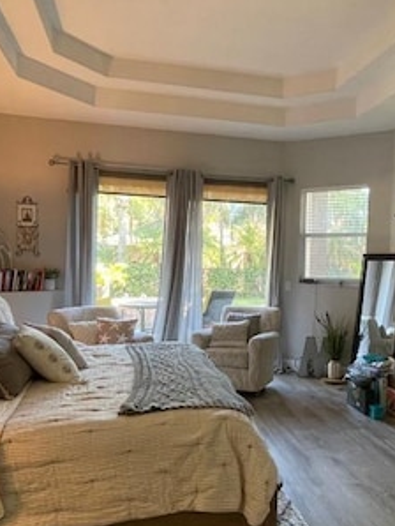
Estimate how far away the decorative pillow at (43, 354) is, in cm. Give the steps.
Edge pixels: (19, 327), (77, 383)
Actual size ≈ 42.7 cm
Apparent size = √((77 − 19)² + (383 − 327)²) = 81 px
Focal length ≈ 500 px
Distance = focal length × actual size / apparent size = 500 × 42.7 / 81 = 263.6 cm
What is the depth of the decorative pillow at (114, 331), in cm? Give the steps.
Edge pixels: (96, 331), (135, 331)
Actual size ≈ 35.4 cm
Apparent size = 135 − 96 = 39 px
Distance = focal length × actual size / apparent size = 500 × 35.4 / 39 = 453.8 cm
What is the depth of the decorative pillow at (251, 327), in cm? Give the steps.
Edge pixels: (224, 321), (261, 321)
Actual size ≈ 37.5 cm
Apparent size = 261 − 224 = 37 px
Distance = focal length × actual size / apparent size = 500 × 37.5 / 37 = 506.8 cm
